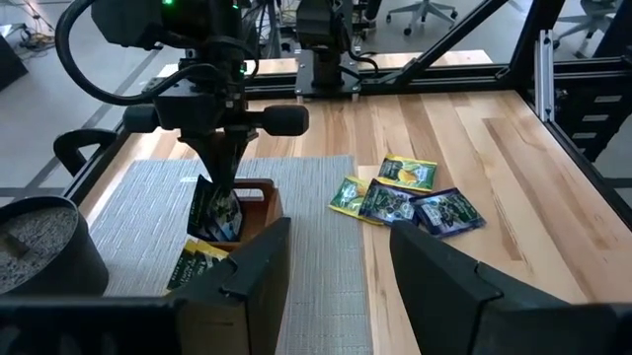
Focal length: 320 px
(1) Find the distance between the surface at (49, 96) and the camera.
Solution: about 264 cm
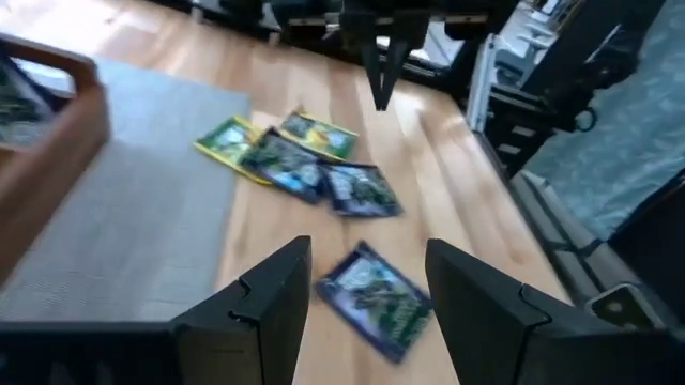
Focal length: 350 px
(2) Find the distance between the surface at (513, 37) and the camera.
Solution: about 304 cm
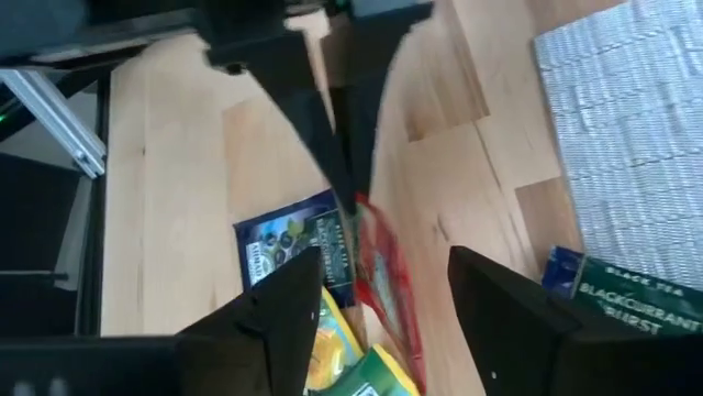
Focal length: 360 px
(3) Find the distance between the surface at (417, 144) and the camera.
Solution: about 19 cm
